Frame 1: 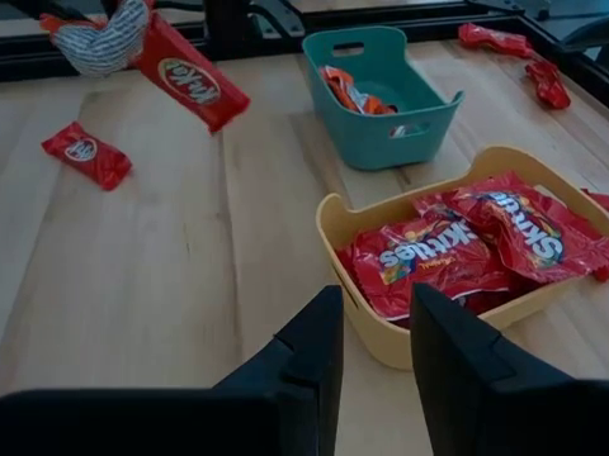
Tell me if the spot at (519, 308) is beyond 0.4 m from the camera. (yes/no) No
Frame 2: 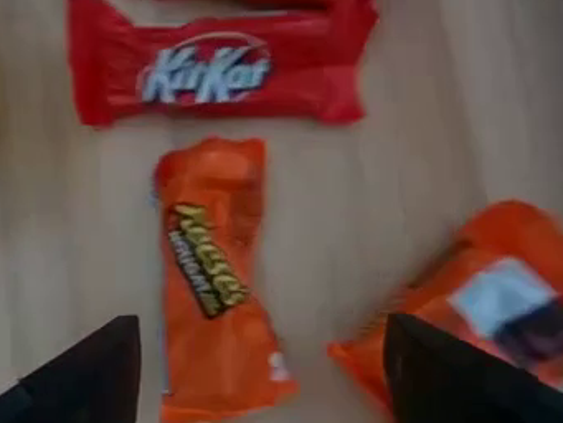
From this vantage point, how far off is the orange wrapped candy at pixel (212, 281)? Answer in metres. 0.142
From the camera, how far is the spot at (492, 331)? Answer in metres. 0.154
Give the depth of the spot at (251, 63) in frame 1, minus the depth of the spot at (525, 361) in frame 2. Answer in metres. 0.334
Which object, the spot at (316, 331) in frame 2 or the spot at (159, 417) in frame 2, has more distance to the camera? spot at (316, 331) in frame 2
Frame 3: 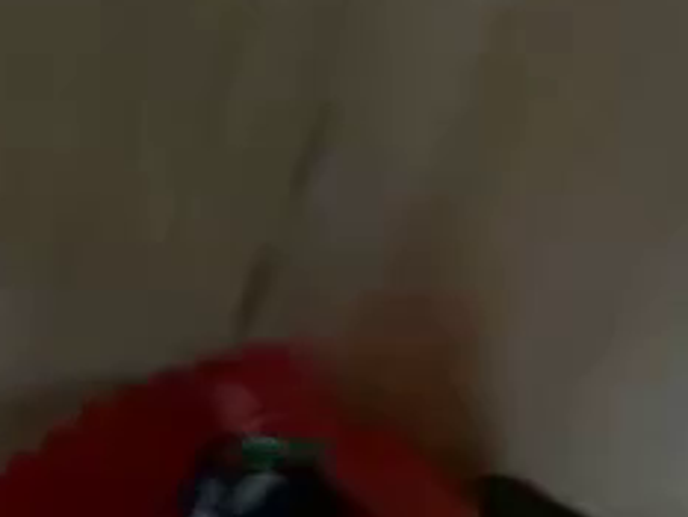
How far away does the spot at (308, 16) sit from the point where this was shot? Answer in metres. 0.071
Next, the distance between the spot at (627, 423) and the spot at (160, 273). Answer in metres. 0.052
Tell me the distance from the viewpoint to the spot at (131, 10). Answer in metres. 0.069
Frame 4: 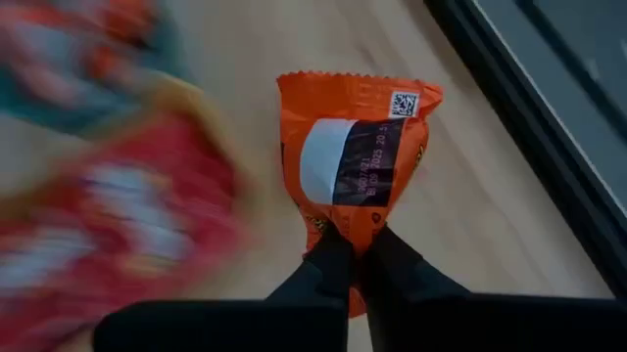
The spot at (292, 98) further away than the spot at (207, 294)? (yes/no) No
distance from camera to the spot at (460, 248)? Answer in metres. 0.202
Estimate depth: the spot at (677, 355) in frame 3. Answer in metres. 0.097
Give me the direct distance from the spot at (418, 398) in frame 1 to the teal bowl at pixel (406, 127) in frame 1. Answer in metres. 0.194
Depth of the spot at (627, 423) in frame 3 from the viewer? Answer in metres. 0.101
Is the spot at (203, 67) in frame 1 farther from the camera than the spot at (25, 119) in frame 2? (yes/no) Yes
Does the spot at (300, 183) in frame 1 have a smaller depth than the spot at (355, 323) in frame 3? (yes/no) No
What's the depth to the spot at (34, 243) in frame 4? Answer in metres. 0.146
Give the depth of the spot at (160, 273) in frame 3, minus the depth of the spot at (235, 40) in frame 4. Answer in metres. -0.170
